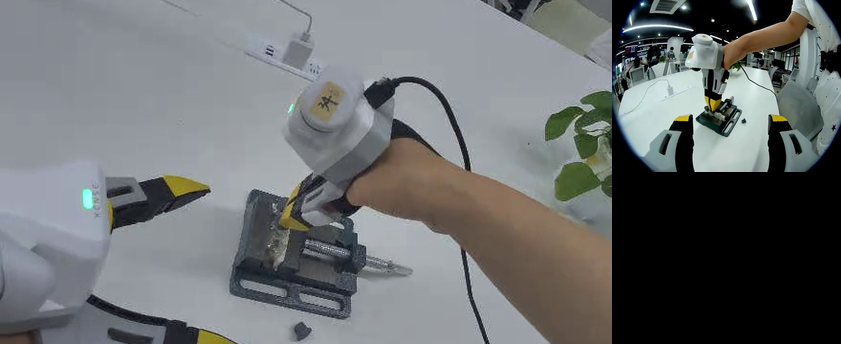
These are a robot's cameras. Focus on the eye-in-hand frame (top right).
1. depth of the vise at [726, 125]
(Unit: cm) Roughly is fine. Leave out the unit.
24
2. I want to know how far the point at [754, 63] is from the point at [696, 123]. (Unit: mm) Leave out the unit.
4931
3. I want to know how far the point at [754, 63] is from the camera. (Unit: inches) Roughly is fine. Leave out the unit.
181
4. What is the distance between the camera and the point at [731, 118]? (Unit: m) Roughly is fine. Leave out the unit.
0.27
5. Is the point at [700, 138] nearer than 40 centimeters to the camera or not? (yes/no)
yes
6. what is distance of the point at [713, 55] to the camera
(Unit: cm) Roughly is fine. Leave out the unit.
14
